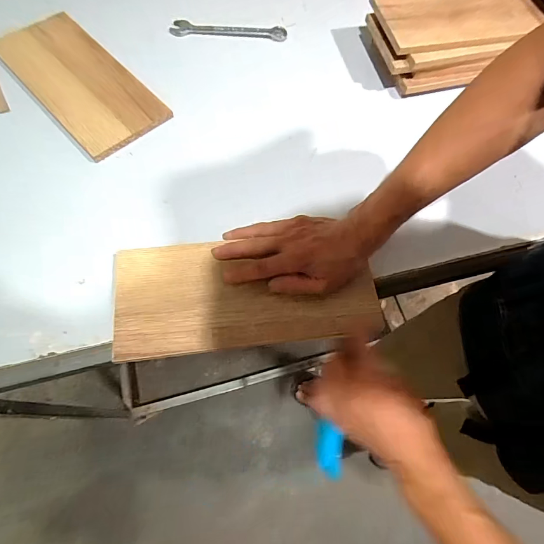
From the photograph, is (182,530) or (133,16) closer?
(133,16)

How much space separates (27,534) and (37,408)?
766 millimetres

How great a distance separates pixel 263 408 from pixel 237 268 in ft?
3.076

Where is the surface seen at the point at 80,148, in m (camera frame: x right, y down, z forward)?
(-0.270, -0.175, 0.511)

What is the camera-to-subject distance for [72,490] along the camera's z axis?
113.1cm

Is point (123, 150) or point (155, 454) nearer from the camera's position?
point (123, 150)

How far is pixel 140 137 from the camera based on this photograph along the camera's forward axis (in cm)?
51.3

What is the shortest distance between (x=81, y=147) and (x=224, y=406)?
3.118ft

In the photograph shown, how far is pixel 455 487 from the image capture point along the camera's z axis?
30.6cm

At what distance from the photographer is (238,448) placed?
1192 millimetres

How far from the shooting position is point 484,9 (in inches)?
22.09

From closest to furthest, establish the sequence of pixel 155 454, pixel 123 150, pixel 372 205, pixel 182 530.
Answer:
pixel 372 205 < pixel 123 150 < pixel 182 530 < pixel 155 454

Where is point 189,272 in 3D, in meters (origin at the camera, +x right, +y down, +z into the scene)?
(-0.097, 0.000, 0.428)

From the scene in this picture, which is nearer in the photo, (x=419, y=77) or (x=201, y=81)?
(x=419, y=77)

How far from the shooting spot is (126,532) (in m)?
1.091

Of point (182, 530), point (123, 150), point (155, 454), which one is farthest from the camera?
point (155, 454)

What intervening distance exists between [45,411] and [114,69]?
0.588 m

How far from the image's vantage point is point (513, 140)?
0.338 meters

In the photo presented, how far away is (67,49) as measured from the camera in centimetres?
57.1

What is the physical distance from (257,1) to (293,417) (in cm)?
116.8

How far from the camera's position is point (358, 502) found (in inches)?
44.33

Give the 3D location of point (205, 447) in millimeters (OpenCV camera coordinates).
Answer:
(-212, 562, 1181)

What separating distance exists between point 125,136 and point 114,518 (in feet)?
3.688
